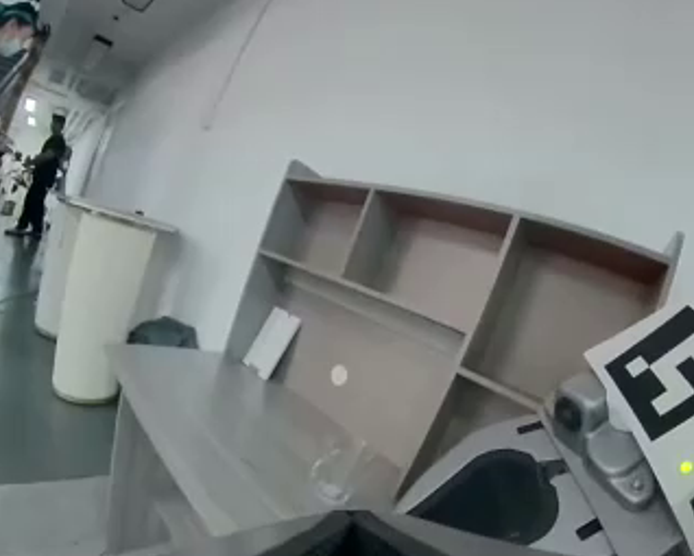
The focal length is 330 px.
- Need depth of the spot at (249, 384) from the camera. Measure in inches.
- Roughly 32.1 inches
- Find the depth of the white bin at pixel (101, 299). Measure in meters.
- Roughly 1.044 meters
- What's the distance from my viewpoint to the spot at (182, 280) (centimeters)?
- Roughly 144.1 centimeters
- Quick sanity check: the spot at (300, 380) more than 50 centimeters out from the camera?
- Yes
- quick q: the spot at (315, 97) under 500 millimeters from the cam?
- No
